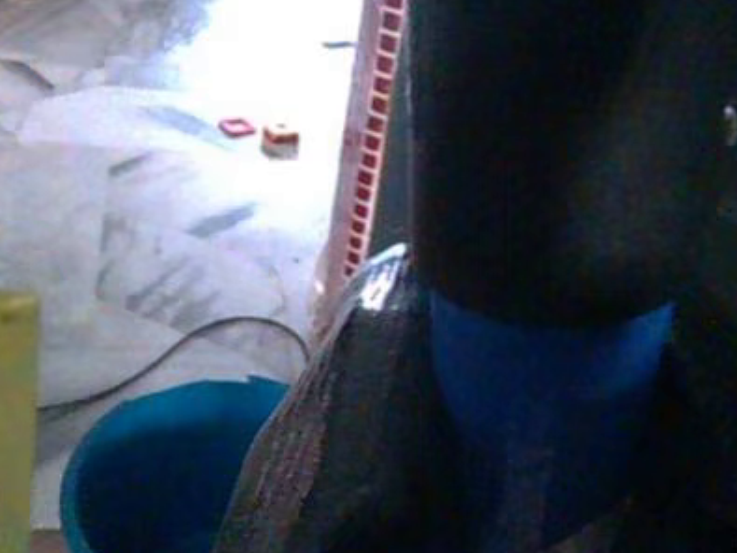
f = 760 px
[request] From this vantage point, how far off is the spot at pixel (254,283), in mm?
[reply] Its depth is about 1323 mm.
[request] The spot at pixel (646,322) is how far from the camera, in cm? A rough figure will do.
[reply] Roughly 6 cm from the viewpoint.
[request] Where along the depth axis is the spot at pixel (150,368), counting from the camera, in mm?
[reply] It's about 1149 mm away.
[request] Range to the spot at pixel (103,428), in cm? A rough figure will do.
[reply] Roughly 76 cm from the viewpoint.
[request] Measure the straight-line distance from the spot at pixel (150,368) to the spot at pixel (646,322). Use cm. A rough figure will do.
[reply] Looks like 115 cm.
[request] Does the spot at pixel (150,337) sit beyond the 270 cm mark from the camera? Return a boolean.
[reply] False
